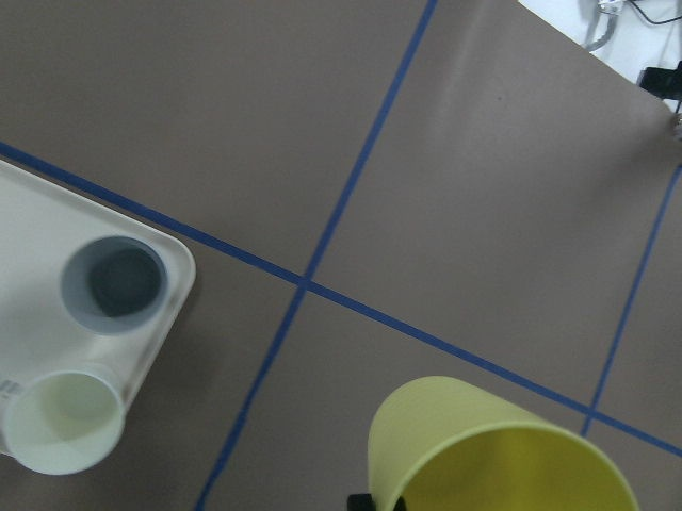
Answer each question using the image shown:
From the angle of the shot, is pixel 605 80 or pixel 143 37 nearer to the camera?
pixel 143 37

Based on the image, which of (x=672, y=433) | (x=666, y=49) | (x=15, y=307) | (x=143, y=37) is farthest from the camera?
(x=666, y=49)

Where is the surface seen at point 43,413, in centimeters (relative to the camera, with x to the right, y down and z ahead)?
(-22.8, 11.9, 37.6)

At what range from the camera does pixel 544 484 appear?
19.6 centimetres

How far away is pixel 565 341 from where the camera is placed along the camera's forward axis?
1.972 feet

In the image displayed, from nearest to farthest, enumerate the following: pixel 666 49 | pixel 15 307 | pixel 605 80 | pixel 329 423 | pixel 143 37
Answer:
pixel 15 307 → pixel 143 37 → pixel 329 423 → pixel 605 80 → pixel 666 49

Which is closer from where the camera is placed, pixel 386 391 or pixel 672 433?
pixel 386 391

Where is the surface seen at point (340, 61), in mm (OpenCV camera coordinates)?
(-1, -203, 512)

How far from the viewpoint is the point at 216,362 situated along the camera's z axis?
0.47m

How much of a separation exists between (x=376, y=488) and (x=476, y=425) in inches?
1.72

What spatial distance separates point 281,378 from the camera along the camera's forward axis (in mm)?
493

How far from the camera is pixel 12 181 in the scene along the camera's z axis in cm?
41.5

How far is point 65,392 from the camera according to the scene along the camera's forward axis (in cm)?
41.3

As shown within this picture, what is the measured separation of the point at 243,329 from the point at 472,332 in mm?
257

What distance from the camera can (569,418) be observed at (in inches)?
23.78

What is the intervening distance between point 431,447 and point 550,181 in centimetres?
51.5

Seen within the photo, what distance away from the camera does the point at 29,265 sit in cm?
41.8

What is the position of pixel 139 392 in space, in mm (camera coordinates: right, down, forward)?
(-184, 123, 451)

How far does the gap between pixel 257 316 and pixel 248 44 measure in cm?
26.7

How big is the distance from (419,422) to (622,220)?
569 mm

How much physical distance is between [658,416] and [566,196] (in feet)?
1.06

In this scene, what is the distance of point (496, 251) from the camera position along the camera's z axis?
1.870 feet

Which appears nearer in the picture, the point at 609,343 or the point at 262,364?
the point at 262,364
